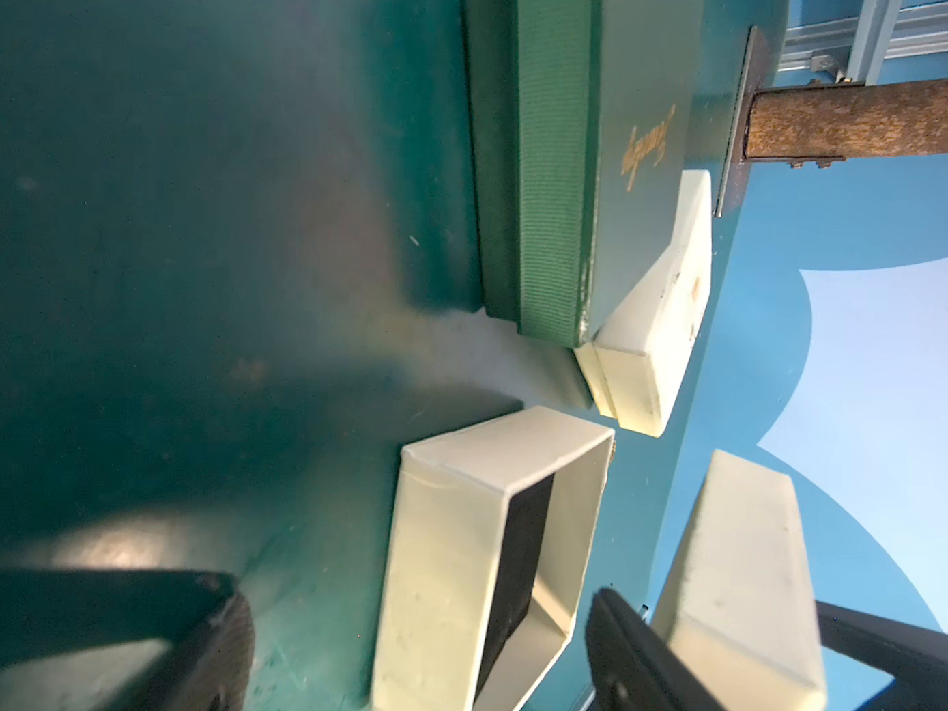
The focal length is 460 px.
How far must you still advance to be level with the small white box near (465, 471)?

approximately 2.6 cm

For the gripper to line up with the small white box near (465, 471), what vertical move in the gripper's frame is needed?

0.6 cm up

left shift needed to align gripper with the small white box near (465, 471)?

no

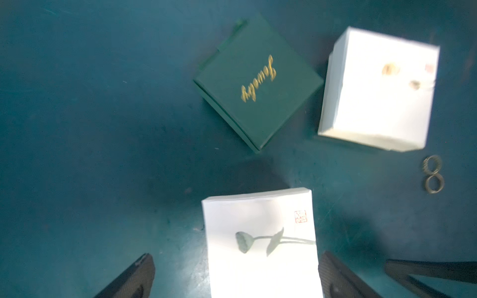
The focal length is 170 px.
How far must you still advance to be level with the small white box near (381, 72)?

approximately 10.5 cm

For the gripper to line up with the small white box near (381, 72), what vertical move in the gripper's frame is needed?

8.5 cm up

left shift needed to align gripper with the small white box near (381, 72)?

no

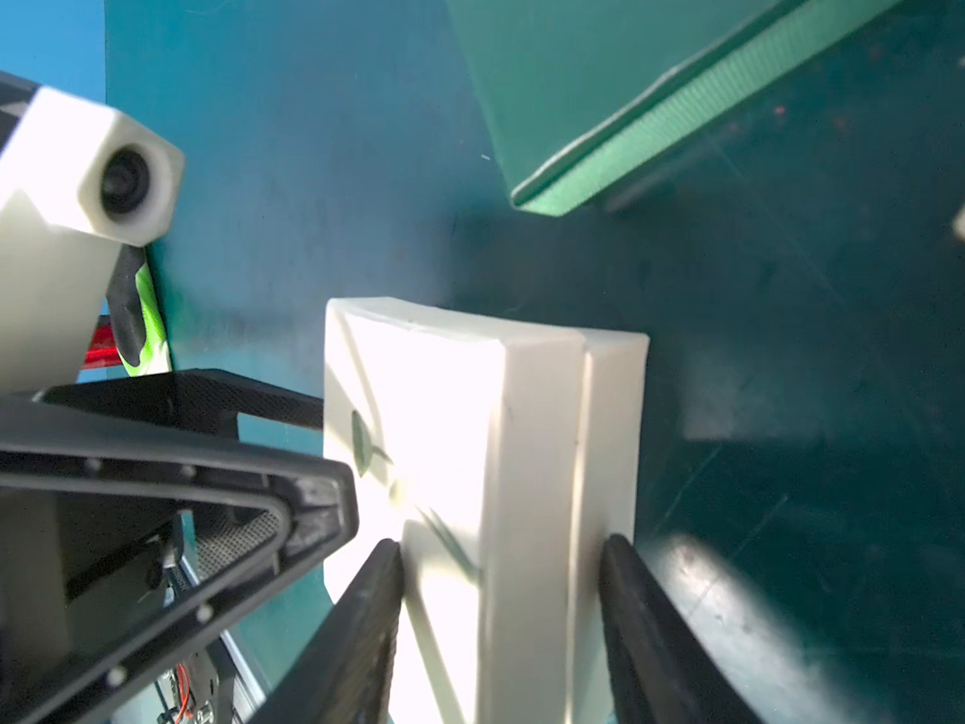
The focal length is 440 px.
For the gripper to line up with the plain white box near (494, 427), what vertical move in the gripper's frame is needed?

4.2 cm up

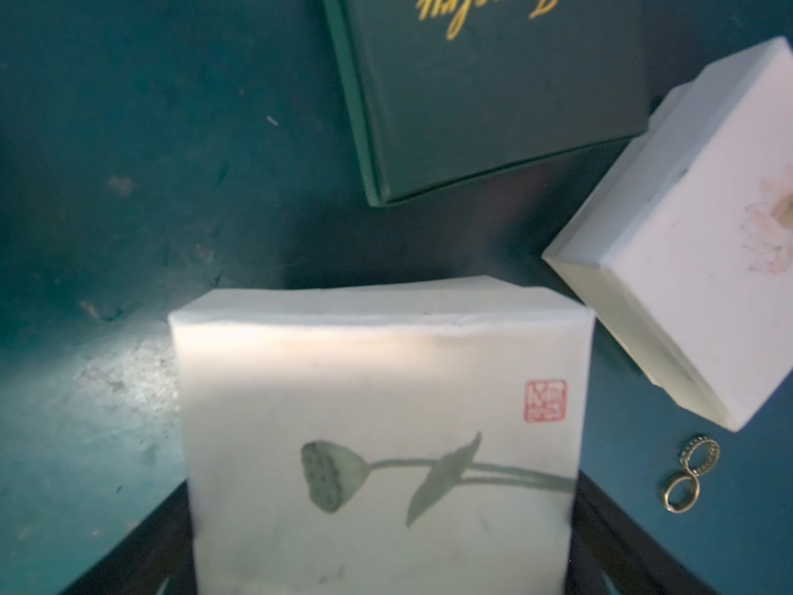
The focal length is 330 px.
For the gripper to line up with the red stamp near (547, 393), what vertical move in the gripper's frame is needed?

3.7 cm up

